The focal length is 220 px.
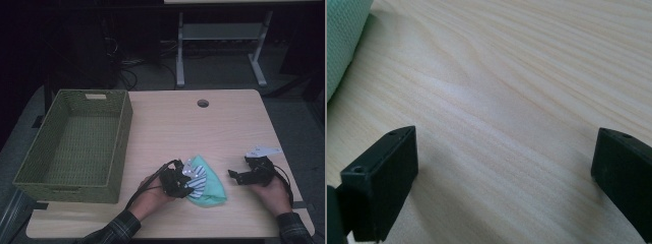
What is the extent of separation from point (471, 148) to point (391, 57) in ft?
0.26

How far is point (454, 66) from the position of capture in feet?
0.43

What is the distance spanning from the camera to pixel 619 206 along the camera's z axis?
75mm

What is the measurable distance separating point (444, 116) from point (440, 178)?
3.3 centimetres

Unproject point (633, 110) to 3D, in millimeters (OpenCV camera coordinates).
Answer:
(77, -6, 121)

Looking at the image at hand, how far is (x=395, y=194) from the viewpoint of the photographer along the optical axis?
0.230 feet

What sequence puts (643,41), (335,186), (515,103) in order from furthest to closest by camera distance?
1. (643,41)
2. (515,103)
3. (335,186)

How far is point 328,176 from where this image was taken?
0.10 meters

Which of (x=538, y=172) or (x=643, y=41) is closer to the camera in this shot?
(x=538, y=172)

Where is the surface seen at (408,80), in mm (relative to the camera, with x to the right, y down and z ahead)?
(-47, -24, 127)

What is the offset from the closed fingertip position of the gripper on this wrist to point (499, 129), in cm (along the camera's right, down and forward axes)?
(-0.1, -0.3, 0.0)

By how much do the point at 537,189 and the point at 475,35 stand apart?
0.343 ft

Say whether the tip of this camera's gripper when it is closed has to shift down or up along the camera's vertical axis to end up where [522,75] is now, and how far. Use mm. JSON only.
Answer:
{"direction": "up", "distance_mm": 34}

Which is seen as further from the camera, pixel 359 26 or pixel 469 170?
pixel 359 26

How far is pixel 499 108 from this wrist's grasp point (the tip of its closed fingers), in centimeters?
1.5

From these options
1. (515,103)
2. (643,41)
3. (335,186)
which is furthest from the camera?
(643,41)

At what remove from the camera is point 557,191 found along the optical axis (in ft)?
0.33

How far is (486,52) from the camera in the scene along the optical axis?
0.14 m

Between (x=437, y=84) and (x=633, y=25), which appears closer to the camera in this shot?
(x=437, y=84)

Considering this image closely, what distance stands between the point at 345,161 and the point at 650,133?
0.15 metres

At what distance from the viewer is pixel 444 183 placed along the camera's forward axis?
9.9 centimetres

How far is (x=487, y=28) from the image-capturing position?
15.0 centimetres

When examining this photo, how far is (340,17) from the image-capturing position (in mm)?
100

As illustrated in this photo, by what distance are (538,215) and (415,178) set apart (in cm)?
5.7

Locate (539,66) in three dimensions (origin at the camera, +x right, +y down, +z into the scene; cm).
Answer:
(3.0, -3.3, 13.4)

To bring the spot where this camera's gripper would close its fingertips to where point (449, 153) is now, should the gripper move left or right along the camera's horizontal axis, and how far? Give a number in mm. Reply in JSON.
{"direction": "left", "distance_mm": 25}

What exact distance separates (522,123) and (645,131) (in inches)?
2.48
